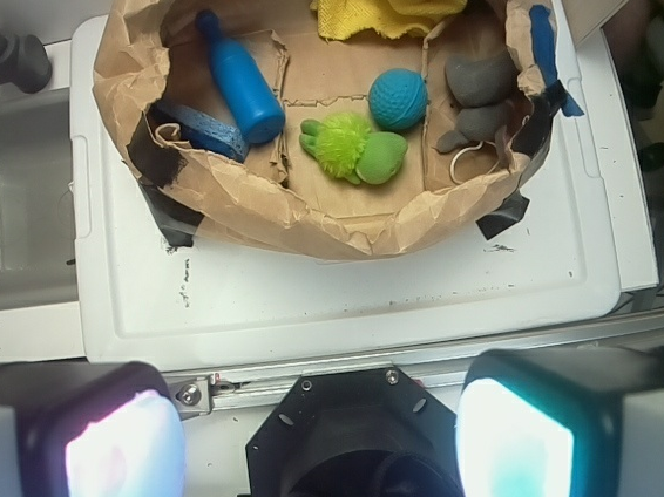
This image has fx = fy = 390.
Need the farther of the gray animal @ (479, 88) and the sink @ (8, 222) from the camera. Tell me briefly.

I'd go with the sink.

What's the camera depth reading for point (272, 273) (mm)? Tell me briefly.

286mm from the camera.

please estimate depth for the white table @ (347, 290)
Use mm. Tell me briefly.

I'd say 286mm.

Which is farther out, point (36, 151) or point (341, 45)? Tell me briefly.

It would be point (36, 151).

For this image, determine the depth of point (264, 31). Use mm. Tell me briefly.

Roughly 299mm.

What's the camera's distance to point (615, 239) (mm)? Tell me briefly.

Looks like 296mm.

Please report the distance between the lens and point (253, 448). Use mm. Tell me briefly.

That's 263mm.

